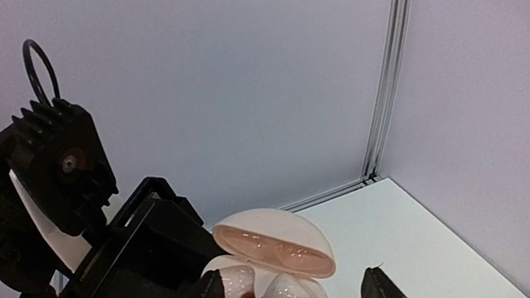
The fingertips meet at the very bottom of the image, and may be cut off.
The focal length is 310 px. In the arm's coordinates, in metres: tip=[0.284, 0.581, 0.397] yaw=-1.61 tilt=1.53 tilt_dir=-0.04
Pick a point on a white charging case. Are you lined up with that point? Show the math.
White charging case: pixel (271, 240)
Where the gripper would land, going straight down: (292, 288)
Gap right in the image ≈ -0.008 m
Gap up in the image ≈ 0.014 m
Image right, in the arm's axes = (cos(yaw), sin(yaw)) = (cos(-1.61), sin(-1.61)) = (-0.039, -0.999)
Image up, in the arm's axes = (-sin(yaw), cos(yaw)) = (0.999, -0.039)
Move = gap right * image right + gap up * image up = -0.008 * (-0.039, -0.999) + 0.014 * (0.999, -0.039) = (0.014, 0.007) m
Target = tip + move = (0.284, 0.581) + (0.014, 0.007) = (0.298, 0.588) m
Distance to move = sqrt(0.014^2 + 0.007^2) = 0.016 m
Lined up (within 0.02 m)? 0.016 < 0.02, so yes
